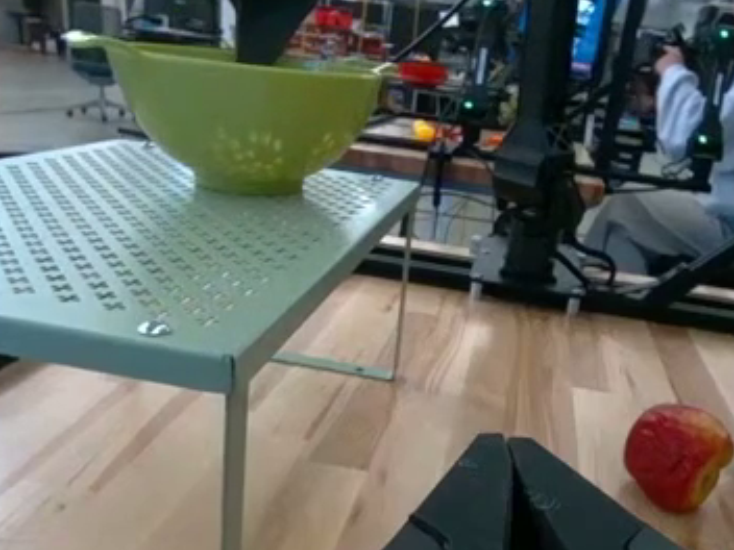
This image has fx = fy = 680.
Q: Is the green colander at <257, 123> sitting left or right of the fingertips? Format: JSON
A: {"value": "left"}
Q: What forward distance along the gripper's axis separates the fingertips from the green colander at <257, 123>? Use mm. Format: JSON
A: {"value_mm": 250}
